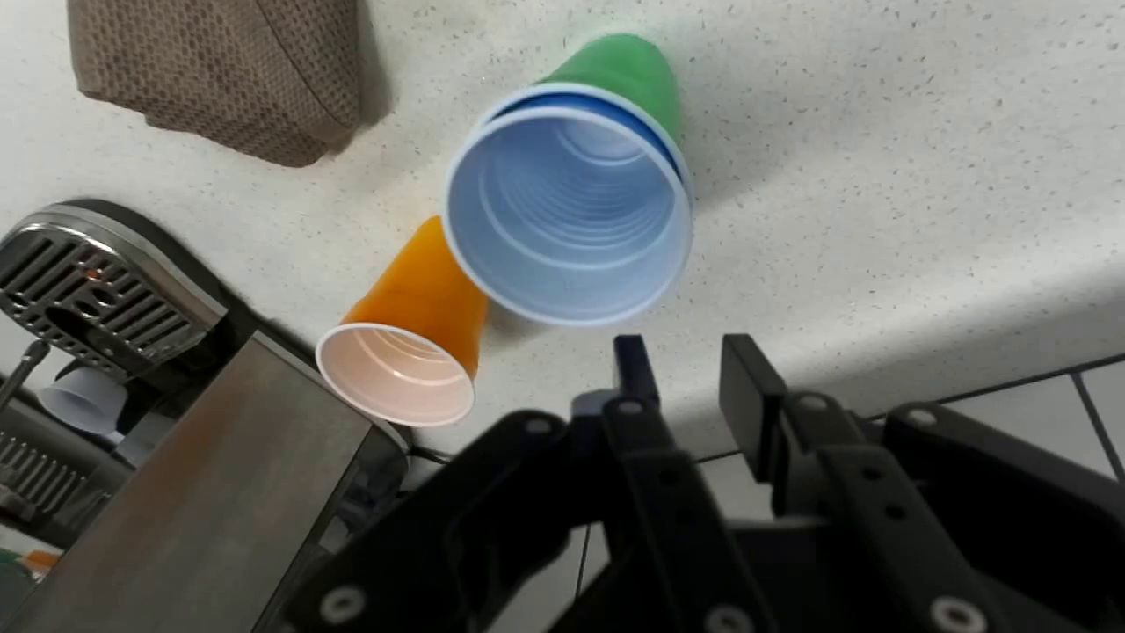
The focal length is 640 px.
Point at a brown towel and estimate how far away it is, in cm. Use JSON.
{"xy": [235, 69], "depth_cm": 32.3}
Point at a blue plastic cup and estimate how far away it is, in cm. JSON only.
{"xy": [568, 200], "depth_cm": 30.1}
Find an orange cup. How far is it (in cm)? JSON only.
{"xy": [392, 383], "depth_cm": 38.0}
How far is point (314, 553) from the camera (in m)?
0.509
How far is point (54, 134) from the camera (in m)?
0.442
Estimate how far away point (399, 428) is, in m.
0.646
